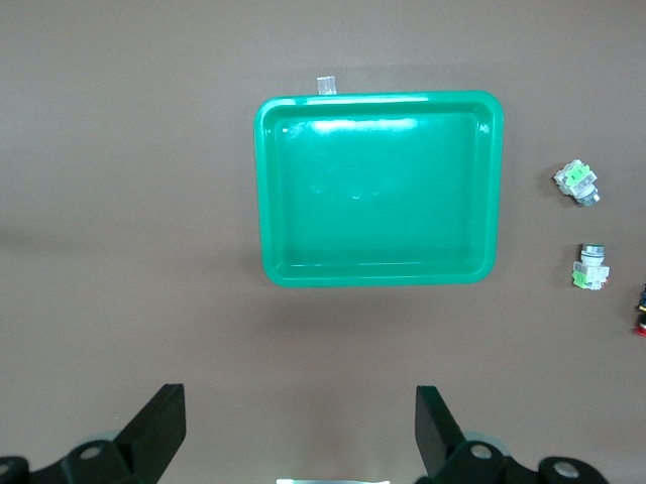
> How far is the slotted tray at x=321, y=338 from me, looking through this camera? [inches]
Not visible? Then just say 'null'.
null
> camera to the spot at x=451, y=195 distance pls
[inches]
22.3
